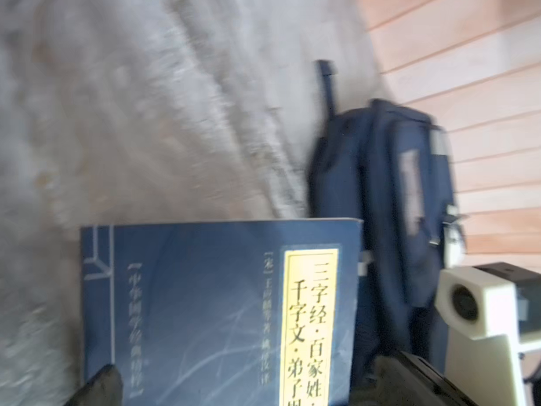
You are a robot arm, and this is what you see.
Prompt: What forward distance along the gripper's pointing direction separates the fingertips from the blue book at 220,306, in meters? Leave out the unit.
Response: 0.031

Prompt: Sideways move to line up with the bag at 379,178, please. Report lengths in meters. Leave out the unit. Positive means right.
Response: +0.120

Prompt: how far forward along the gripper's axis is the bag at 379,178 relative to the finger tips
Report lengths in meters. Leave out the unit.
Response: 0.186

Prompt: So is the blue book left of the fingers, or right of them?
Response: left

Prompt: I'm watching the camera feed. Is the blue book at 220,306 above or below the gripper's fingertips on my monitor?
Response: above

